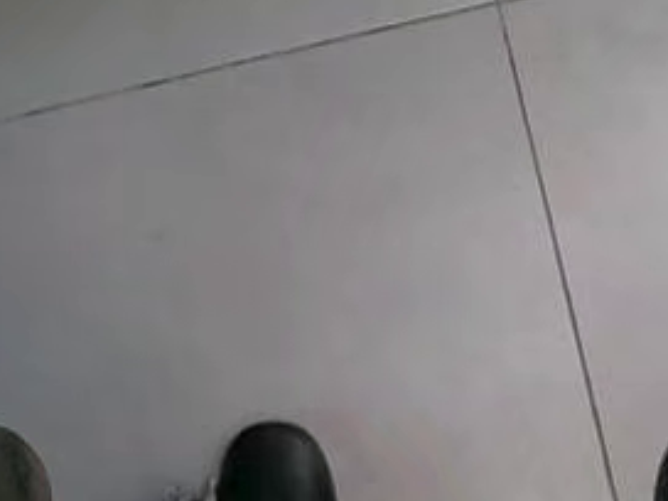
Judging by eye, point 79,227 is 603 mm from the camera.
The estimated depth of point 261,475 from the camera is 574 mm.
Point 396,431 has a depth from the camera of 597 mm.
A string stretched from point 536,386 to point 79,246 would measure 289 mm.
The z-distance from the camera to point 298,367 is 601 mm.
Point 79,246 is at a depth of 604 mm.
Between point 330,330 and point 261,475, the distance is 97 mm.
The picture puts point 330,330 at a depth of 602 mm.
